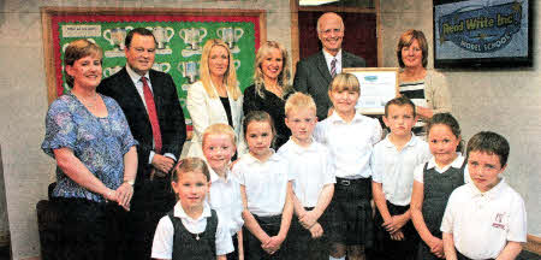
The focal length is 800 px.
Prompt: Report the depth value at the woman with blonde hair near <214, 94>.
Response: 452 cm

Prompt: camera to the dark grey suit jacket near <141, 116> distance pls
Response: 425 cm

Prompt: So how far away from us is the white collar shirt near <141, 93> in this picture?
Response: 428 cm

Prompt: Which of the spot at <129, 223> and the man wearing glasses is at the front, depth-wise?
Response: The spot at <129, 223>

Prompt: Could you work out the distance between the white collar shirt near <141, 93> and the man wearing glasses near <325, 63>?
Response: 119 cm

Prompt: From the camera, how far is the school uniform near <350, 176>?
Response: 469 cm

